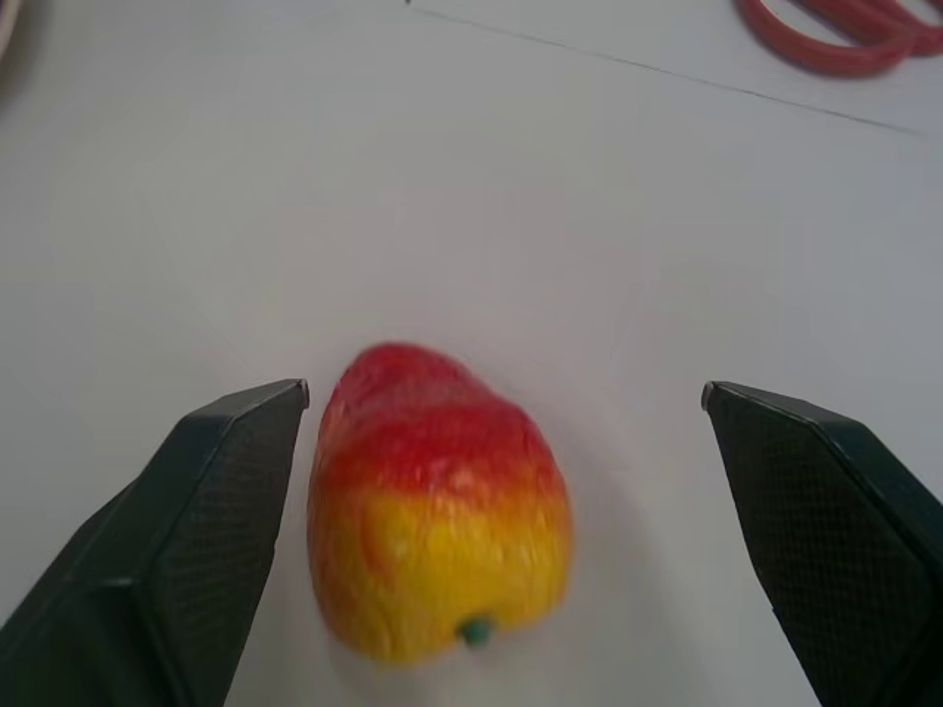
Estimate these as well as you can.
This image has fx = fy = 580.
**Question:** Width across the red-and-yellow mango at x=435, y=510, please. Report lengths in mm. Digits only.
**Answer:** 47

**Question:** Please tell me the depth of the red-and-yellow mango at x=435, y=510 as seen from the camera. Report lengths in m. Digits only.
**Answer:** 0.09

